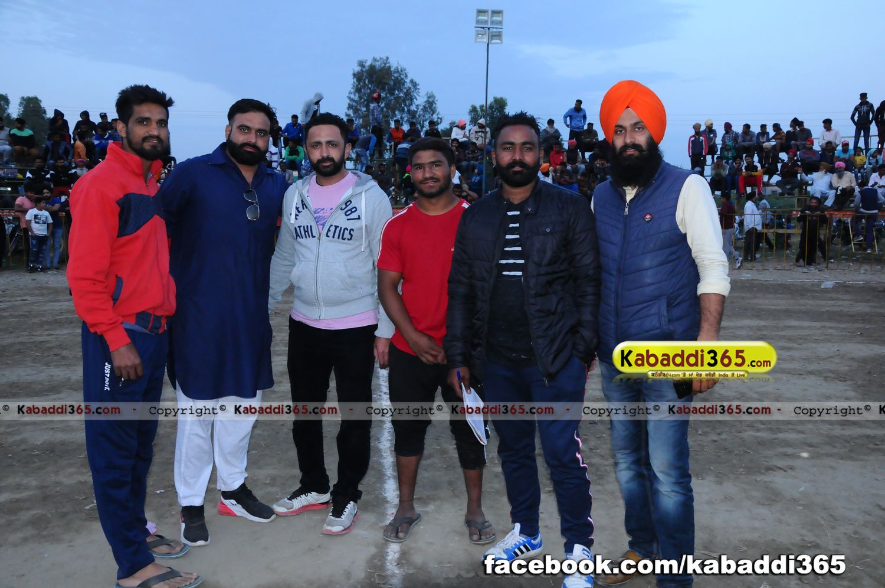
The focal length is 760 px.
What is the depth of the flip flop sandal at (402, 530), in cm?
322.1
